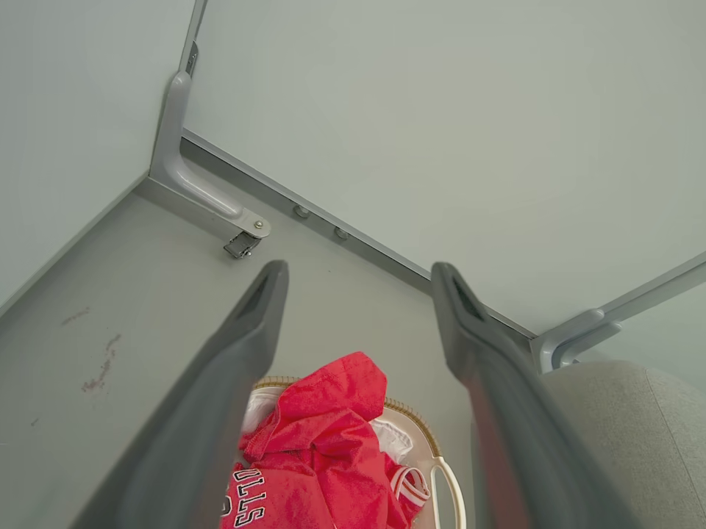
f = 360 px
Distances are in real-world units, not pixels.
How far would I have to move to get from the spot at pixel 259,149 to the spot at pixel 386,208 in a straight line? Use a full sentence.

The spot at pixel 259,149 and the spot at pixel 386,208 sit about 25.8 cm from each other.

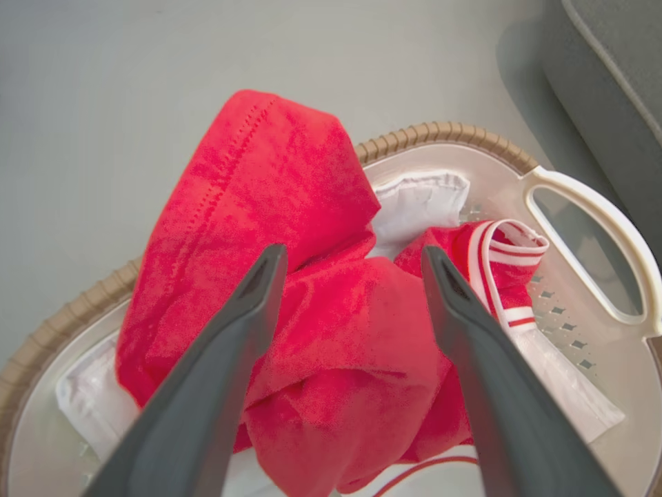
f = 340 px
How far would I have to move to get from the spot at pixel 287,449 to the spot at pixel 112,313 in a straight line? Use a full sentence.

The spot at pixel 287,449 and the spot at pixel 112,313 sit about 8.5 cm from each other.

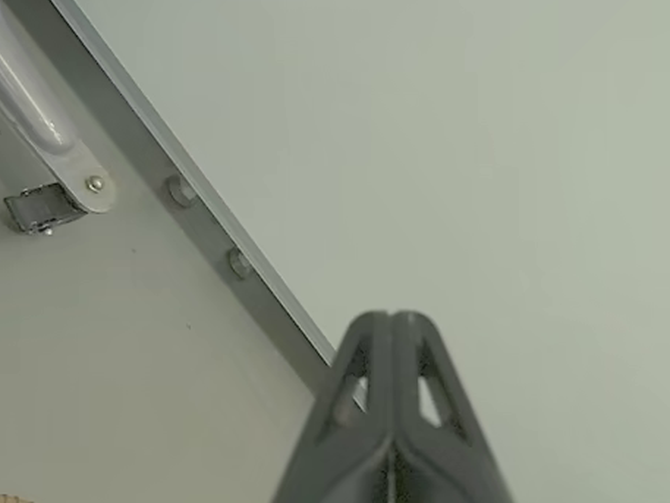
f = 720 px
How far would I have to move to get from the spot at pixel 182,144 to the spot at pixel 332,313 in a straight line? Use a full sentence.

The spot at pixel 182,144 and the spot at pixel 332,313 sit about 22.7 cm from each other.

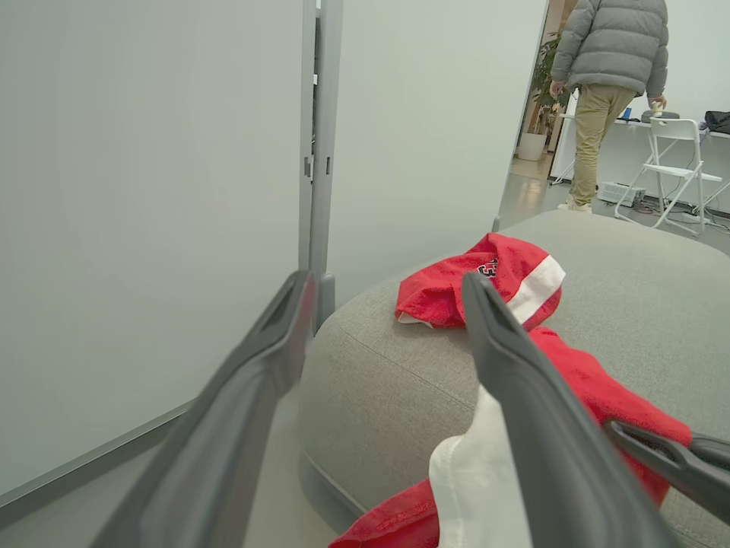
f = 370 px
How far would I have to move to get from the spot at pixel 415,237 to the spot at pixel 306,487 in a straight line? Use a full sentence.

The spot at pixel 415,237 and the spot at pixel 306,487 sit about 68.3 cm from each other.

